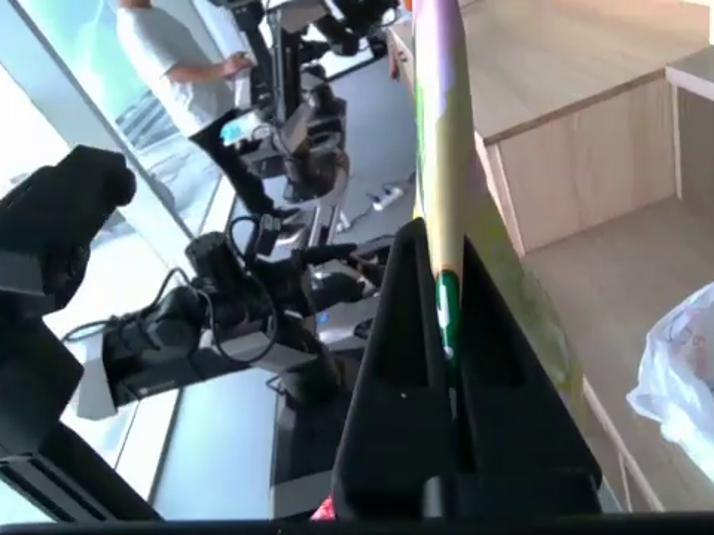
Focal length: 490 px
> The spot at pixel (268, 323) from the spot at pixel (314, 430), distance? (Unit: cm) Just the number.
17.6
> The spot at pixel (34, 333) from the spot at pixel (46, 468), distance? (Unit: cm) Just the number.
10.5
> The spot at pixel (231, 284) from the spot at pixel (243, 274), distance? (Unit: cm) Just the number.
2.0
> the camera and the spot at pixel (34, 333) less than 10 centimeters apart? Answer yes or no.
No
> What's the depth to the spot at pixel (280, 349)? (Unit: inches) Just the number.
26.4
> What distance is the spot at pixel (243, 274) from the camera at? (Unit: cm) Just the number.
65.3
